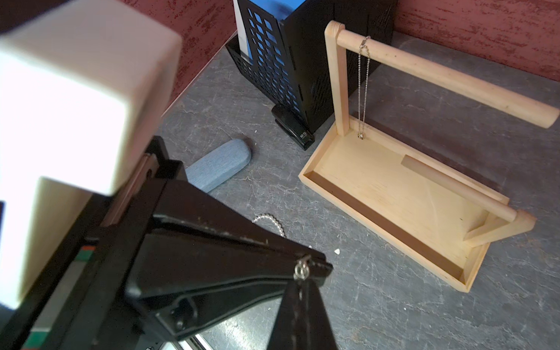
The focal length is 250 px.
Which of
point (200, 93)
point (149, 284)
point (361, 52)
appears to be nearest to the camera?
point (149, 284)

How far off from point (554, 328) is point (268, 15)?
1.788 ft

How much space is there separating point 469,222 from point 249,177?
1.318 ft

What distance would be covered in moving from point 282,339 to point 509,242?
47.8 cm

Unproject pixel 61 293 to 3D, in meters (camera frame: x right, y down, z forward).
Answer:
(-0.070, 0.035, 0.091)

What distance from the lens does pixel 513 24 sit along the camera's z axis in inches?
16.04

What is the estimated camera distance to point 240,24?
1.668 feet

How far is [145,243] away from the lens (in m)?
0.101

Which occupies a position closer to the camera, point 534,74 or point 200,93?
point 534,74

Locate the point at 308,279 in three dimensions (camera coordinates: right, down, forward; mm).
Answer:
(11, 36, 97)

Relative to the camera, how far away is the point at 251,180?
0.533m

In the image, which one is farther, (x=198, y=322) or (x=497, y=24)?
(x=497, y=24)

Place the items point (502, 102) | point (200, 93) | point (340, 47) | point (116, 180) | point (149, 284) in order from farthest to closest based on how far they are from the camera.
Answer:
point (200, 93) > point (340, 47) > point (502, 102) > point (149, 284) > point (116, 180)

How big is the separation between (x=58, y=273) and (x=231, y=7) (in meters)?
0.780

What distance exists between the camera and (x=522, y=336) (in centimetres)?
34.7

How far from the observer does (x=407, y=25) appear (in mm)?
544

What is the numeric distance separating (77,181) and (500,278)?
51.1 centimetres

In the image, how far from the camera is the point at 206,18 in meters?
0.671

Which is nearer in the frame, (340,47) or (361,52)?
(361,52)

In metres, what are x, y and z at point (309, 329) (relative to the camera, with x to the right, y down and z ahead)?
(0.009, 0.040, 0.074)

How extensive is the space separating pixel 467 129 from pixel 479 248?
207mm

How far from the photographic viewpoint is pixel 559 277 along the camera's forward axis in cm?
35.1

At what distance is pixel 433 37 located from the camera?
1.733 feet
